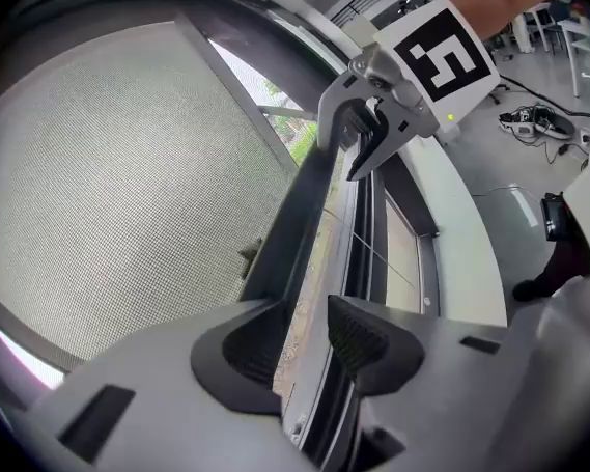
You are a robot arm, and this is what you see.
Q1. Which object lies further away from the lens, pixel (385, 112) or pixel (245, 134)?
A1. pixel (245, 134)

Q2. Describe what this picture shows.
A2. A wide-angle view from a gripper shows its dark-tipped jaws by a window with a mesh screen or shade, with a second gripper bearing a black-and-white marker and a room floor with cords on the right.

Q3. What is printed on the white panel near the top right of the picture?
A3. It is a square black-and-white marker, like a fiducial tag.

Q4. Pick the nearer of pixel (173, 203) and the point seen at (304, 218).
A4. the point seen at (304, 218)

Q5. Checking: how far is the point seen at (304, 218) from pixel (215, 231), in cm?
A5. 32.0 centimetres

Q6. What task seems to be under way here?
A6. Two grippers seem to be handling a dark bar along the edge of a mesh screen or shade at a window.

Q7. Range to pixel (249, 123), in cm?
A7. 45.4 centimetres

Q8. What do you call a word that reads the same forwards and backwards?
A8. A palindrome

